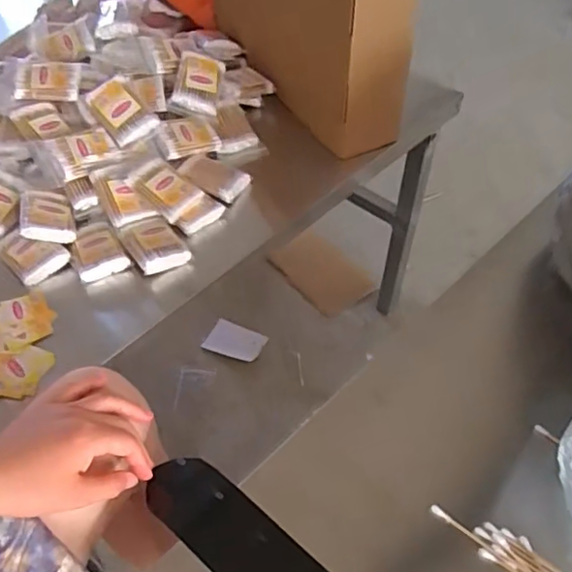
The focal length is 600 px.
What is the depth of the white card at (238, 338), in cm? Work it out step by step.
Opposite edges: (209, 332), (261, 353)
True span: about 10.7 cm
Apparent span = sqrt((261 - 209)^2 + (353 - 332)^2) = 56 px
Depth = focal length * true span / apparent span = 600 * 10.7 / 56 = 114.6 cm
